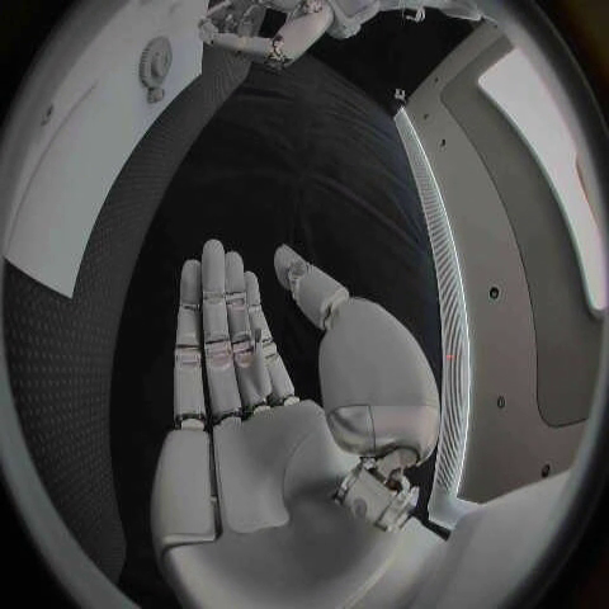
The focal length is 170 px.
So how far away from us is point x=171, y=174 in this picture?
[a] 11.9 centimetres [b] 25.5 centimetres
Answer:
b
